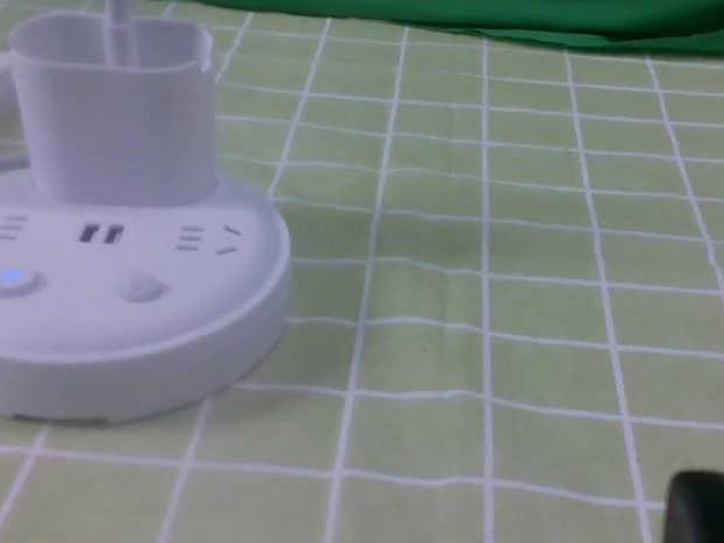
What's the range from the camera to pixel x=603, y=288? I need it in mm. 425 mm
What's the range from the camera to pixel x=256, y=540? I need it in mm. 312 mm
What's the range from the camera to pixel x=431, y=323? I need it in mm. 400 mm
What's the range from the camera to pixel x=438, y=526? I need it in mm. 317 mm
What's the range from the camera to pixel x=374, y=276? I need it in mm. 424 mm
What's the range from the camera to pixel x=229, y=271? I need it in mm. 370 mm
